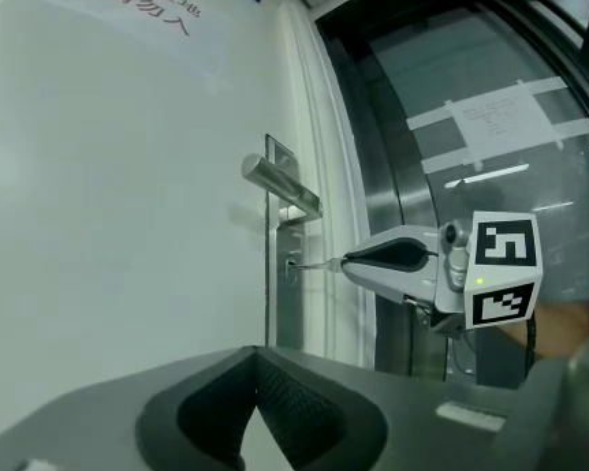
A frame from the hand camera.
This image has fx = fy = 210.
Operator: Need to know the nearer one: the point at (279, 357) or the key at (314, 264).
Robot: point at (279, 357)
Operator: Need to know the nearer one: the point at (238, 116) or the point at (345, 250).
Robot: point at (238, 116)
Operator: Need to know the nearer one: the point at (254, 200) or the point at (328, 281).
Robot: point at (254, 200)
Operator: Need to know the nearer one: the point at (443, 306) or the plate at (283, 249).
Robot: point at (443, 306)
Operator: Give me the depth of the point at (160, 265). Give it in millimetres.
Robot: 146
Operator: In three-dimensional space, how far apart are the point at (254, 200) and the plate at (283, 249)? Give it in millimetres.
Robot: 74
Operator: If you stretched a string from the key at (314, 264) straight to the point at (160, 265), how long would it be? Give it in millimetres.
Robot: 213
